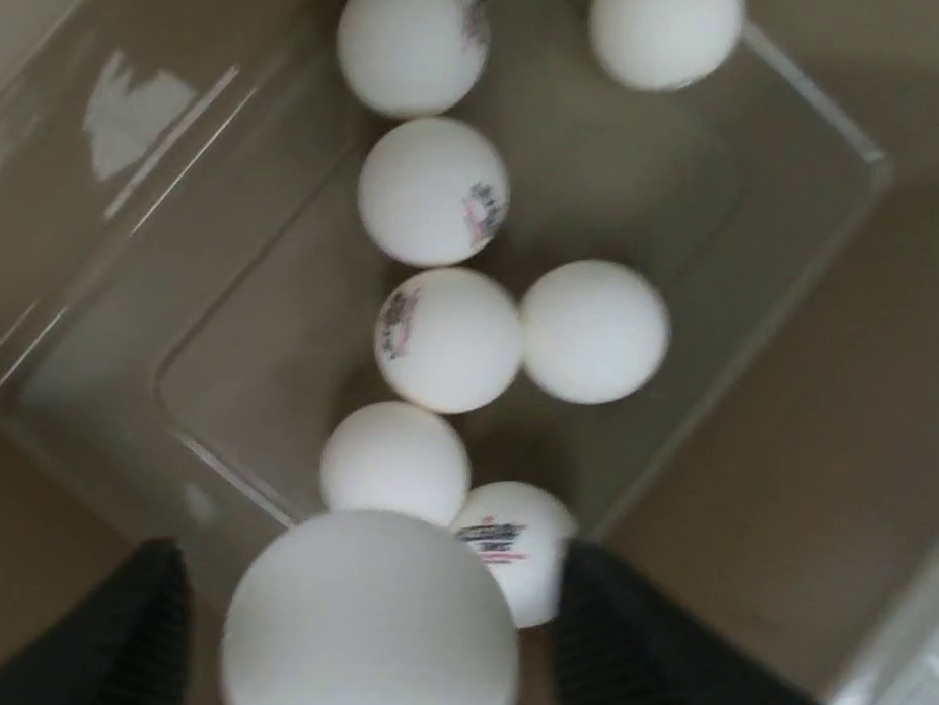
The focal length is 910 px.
How wide is the ball seen at [433, 175], for grasping purposes (centimeters)?
Answer: about 4.1 cm
What's the depth of the ball seen at [433, 175] in this frame (centimeters)?
Answer: about 23.7 cm
